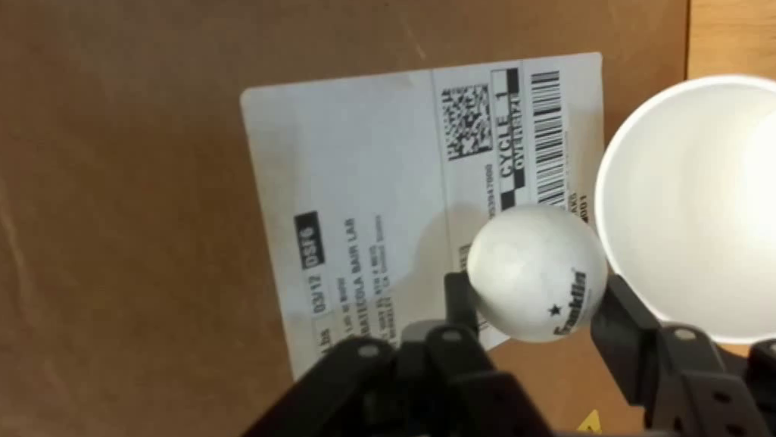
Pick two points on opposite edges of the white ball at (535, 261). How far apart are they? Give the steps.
Physical size ≈ 4.0 cm
Opposite edges: (520, 206), (556, 339)
Size in the image = √((556 - 520)² + (339 - 206)²) = 138 px
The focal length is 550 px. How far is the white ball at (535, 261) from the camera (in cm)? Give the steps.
Depth = focal length × physical size / size in the image = 550 × 4.0 / 138 = 15.9 cm
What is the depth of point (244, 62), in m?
0.135
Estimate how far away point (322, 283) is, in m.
0.157
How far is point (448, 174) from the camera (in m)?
0.181
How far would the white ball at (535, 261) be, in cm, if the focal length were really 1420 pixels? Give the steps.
Depth = focal length × physical size / size in the image = 1420 × 4.0 / 138 = 41.2 cm
